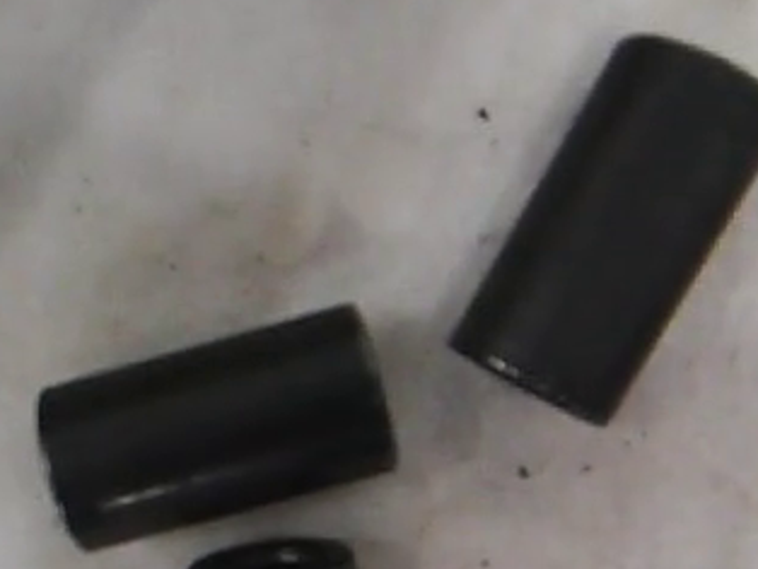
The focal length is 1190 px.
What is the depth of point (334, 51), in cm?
12.8
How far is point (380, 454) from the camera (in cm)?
12.2
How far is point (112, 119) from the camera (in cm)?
13.1
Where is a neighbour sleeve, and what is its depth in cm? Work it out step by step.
Position in the image: (220, 423)
Endpoints: (50, 476), (382, 383)
Span in pixels = √((382 − 50)² + (476 − 383)²) = 345 px
Physical span ≈ 3.5 cm
Depth = focal length × physical span ÷ span in pixels = 1190 × 3.5 ÷ 345 = 12.1 cm
